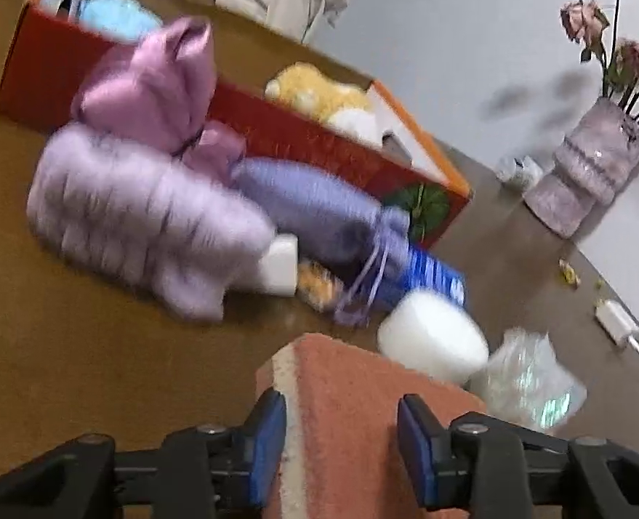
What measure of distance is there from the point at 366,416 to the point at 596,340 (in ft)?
1.665

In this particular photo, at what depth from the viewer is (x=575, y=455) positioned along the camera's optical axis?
91 millimetres

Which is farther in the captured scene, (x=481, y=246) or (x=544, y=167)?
(x=544, y=167)

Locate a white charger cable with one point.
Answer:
(615, 323)

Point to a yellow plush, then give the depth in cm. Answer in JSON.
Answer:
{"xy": [318, 87], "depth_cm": 49.4}

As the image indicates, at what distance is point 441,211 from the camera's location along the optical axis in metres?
0.396

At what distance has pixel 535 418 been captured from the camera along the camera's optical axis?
0.871 feet

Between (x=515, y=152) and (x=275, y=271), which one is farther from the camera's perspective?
(x=515, y=152)

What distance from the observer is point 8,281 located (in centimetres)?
19.4

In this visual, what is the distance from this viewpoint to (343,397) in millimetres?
161

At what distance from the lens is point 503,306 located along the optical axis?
466mm

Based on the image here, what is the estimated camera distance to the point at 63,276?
215 millimetres

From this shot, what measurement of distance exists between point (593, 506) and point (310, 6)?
1.227 m

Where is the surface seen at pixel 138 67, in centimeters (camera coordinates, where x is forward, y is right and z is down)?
(21.3, -7.8, -8.2)

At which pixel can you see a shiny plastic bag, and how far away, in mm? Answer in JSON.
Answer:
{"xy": [528, 376], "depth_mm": 273}

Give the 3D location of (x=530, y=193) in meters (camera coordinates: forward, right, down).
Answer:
(0.912, 0.373, -0.119)

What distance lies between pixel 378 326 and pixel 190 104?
17.1 centimetres

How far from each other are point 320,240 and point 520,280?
339 mm

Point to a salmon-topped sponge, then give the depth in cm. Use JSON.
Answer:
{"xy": [347, 441], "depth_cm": 14.6}

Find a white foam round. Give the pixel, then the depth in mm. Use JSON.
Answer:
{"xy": [431, 342], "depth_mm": 285}

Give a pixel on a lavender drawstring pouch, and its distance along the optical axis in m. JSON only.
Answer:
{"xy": [318, 209], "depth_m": 0.278}

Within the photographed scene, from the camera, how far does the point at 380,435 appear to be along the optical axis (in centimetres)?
15.6

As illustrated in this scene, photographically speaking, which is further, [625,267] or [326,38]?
[326,38]
